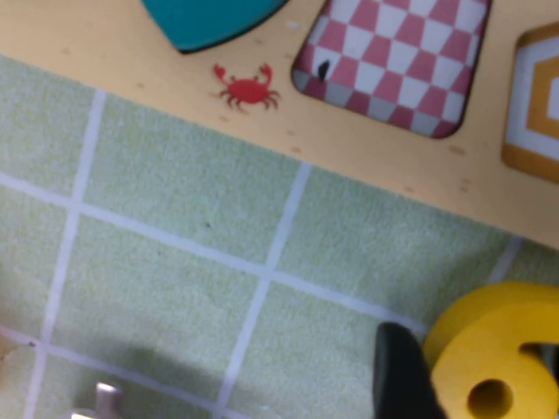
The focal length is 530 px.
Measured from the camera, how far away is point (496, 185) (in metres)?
0.108

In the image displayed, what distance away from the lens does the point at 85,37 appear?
4.32 inches

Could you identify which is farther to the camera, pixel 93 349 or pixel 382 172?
pixel 93 349

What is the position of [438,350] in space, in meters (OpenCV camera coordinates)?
(0.037, 0.030, 0.117)

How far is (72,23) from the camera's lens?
0.109m

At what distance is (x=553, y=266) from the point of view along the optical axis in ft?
0.380

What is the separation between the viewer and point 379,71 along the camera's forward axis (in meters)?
0.108

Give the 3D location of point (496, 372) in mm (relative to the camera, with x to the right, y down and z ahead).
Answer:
(48, 34, 114)

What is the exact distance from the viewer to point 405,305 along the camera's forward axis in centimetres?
12.2

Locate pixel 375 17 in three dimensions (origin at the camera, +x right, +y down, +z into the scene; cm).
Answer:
(2.0, -3.9, 10.5)

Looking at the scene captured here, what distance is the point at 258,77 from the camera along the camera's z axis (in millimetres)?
108

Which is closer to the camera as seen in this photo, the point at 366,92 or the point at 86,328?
the point at 366,92

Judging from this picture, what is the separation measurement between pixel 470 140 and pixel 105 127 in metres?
0.078

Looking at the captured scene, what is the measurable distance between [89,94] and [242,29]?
39mm

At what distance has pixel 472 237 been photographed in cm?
11.6

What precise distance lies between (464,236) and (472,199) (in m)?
0.011

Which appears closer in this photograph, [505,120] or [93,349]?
[505,120]

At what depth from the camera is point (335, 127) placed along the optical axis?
4.26 inches

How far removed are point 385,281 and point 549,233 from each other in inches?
1.38

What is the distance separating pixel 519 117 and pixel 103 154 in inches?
3.52
